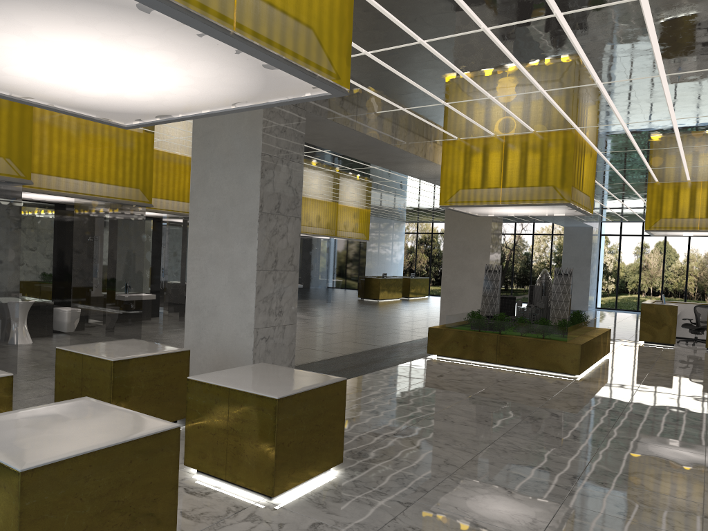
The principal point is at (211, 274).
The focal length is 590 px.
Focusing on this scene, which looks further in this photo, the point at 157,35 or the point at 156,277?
the point at 156,277

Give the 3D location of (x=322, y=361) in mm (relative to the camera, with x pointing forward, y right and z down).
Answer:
(15058, 2848, 2214)

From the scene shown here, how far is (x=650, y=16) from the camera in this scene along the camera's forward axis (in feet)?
25.2

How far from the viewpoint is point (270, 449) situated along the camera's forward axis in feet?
20.3

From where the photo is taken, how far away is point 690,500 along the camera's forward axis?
6.83 m

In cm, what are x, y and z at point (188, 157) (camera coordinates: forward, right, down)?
(1996, -74, -394)

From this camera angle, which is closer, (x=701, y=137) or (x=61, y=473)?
(x=61, y=473)

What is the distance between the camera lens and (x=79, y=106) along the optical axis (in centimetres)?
641

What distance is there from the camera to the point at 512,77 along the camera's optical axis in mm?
10262

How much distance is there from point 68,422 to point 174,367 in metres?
3.86

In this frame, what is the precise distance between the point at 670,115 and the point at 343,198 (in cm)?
1941

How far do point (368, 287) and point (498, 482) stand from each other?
32786 mm

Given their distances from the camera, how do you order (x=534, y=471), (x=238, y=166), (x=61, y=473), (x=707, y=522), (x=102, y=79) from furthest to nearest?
(x=238, y=166) > (x=534, y=471) > (x=707, y=522) > (x=102, y=79) > (x=61, y=473)

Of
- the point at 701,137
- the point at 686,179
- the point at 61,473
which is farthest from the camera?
the point at 686,179

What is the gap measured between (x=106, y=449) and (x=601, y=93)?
11388 mm

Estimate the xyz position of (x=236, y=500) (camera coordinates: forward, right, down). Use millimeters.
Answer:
(6296, 263, 2409)

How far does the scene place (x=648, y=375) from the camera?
15076mm

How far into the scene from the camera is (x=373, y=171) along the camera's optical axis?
21.6 m

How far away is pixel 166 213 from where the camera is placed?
19.3m

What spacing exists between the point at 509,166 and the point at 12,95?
12922 millimetres

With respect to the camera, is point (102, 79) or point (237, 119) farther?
point (237, 119)

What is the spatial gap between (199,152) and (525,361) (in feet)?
32.9

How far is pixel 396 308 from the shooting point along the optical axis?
108ft
